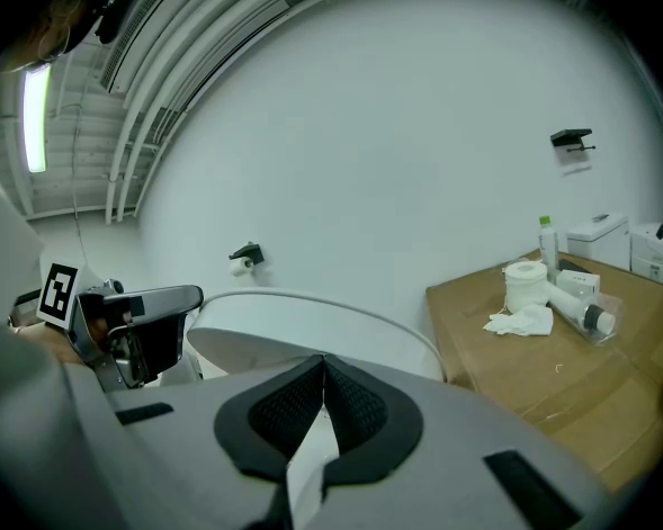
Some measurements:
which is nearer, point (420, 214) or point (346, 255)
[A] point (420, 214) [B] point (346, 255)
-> [A] point (420, 214)
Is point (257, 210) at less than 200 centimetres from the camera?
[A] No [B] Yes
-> [B] Yes
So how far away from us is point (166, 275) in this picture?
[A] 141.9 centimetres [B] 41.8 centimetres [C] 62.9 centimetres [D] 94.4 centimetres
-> [A] 141.9 centimetres
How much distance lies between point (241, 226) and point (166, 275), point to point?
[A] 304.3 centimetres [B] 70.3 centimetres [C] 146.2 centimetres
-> [C] 146.2 centimetres
